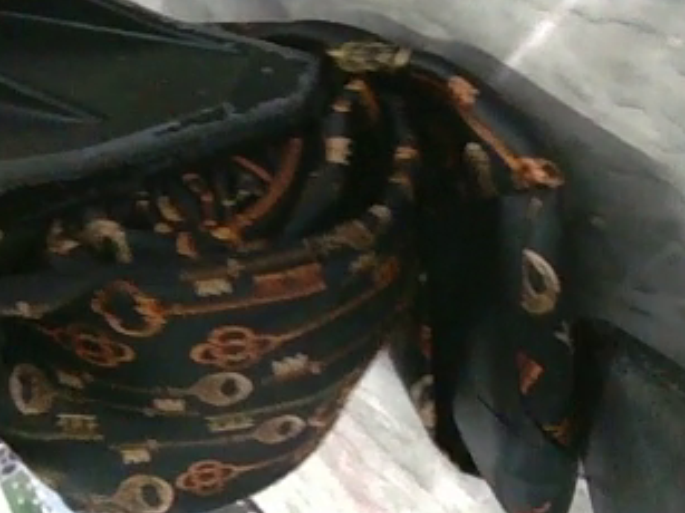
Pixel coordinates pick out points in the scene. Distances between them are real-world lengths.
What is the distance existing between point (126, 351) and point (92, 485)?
1.15 inches

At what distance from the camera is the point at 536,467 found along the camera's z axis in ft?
0.48

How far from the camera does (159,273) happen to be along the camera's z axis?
0.445 ft

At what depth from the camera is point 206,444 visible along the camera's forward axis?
15.3 cm

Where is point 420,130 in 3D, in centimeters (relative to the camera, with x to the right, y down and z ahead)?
(1.2, -2.0, 15.2)

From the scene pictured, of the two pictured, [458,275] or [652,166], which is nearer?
[652,166]

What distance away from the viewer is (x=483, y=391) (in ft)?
0.50

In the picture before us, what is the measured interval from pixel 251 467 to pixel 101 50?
73 mm

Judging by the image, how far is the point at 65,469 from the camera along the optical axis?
155 mm

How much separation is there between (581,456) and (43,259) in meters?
0.08

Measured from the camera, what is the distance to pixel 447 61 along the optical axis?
0.481 feet

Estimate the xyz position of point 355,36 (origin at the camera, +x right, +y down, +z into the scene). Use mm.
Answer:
(2, -36, 159)

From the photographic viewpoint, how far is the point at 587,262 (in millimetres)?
147

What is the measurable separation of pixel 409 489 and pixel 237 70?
12.5 cm

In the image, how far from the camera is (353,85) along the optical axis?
0.15 meters

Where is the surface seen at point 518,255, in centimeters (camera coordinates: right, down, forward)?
(2.4, 0.0, 13.5)

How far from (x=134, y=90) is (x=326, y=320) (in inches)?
1.90

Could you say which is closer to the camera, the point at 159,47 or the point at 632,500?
the point at 632,500

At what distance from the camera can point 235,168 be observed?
0.489 ft

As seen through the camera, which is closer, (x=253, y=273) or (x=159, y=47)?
(x=253, y=273)
